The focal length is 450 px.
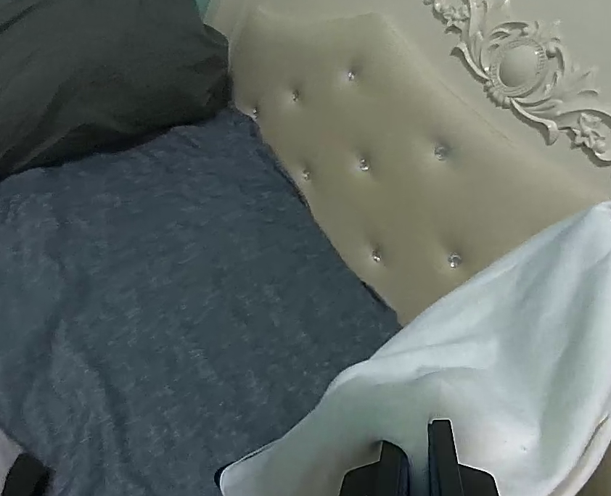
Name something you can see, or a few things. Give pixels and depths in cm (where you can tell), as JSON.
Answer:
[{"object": "white garment", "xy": [509, 347]}, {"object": "blue-grey bed", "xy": [124, 289], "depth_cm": 57.3}]

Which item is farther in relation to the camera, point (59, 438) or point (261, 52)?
point (261, 52)

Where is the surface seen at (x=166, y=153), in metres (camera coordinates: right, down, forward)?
(-0.249, -0.169, 0.755)

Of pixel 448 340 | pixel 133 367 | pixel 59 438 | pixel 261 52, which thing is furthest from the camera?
pixel 261 52

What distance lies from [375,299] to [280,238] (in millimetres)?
174

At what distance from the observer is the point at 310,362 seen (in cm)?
56.3

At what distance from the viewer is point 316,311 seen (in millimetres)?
620

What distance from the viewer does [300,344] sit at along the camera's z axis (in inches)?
22.82

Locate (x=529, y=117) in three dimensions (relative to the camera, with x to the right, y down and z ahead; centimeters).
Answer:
(23.9, -15.5, 44.2)

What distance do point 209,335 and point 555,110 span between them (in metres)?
0.490

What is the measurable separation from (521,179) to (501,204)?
0.039m

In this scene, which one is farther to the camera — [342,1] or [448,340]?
[342,1]

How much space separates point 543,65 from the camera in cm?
41.5

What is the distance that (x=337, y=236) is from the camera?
729mm

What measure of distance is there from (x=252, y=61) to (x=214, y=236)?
0.383m

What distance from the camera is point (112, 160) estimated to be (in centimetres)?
71.9

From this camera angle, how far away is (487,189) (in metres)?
0.496

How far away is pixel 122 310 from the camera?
55.2cm
